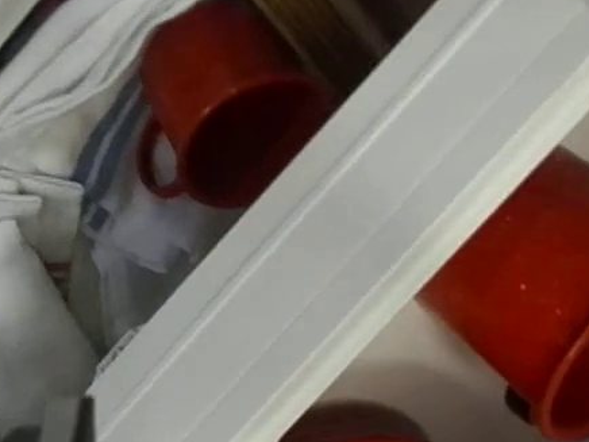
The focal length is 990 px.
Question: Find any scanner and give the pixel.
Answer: not visible

Question: In this image, is the red cup at [551, 273] over 57 cm away from the camera?
Answer: no

Question: Where in the image do you see a red mug, and how far from the camera (in cm)?
Answer: [220, 87], 51.0 cm

